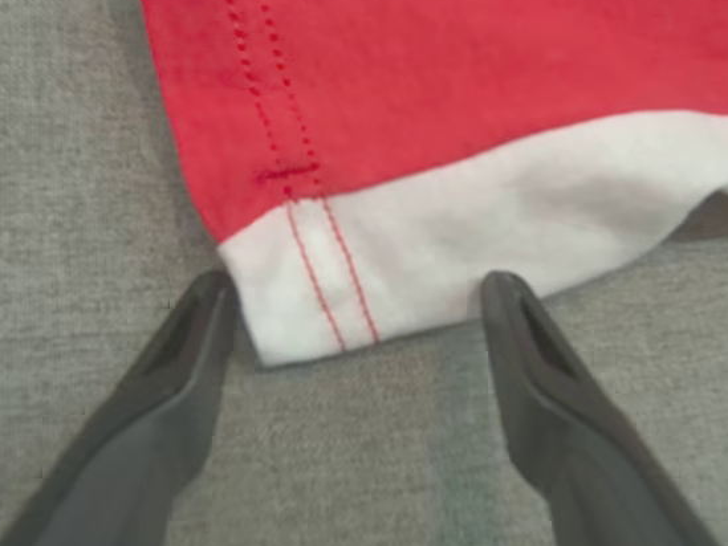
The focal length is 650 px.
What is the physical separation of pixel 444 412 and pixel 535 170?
0.042m

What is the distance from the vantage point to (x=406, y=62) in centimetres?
10.1

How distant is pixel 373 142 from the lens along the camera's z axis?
0.099 metres

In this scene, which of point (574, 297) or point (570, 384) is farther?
point (574, 297)

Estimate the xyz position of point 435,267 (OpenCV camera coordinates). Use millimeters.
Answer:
(11, -1, 102)

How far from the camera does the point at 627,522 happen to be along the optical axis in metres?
0.067

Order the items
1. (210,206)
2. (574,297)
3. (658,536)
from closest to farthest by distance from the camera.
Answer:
(658,536)
(210,206)
(574,297)

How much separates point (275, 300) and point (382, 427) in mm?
28

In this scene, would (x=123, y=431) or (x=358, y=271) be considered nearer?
(x=123, y=431)

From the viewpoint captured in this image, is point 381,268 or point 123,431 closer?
point 123,431

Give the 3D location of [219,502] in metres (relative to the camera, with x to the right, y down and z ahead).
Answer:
(-0.021, 0.033, 0.094)

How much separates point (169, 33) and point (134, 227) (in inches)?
1.20

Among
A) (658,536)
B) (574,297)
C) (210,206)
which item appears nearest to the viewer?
(658,536)

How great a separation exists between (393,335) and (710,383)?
2.67 inches

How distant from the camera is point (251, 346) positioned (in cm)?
10.1

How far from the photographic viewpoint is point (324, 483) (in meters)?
0.099

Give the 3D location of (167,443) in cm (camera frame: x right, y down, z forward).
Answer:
(-2.3, 2.0, 7.6)

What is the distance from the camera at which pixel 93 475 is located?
0.068 meters

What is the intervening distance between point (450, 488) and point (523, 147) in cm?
5.6

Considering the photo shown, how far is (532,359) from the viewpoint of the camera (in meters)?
0.085

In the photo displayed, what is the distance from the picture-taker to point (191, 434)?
0.080 meters

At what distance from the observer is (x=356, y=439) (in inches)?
4.03

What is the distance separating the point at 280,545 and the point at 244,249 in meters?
0.044
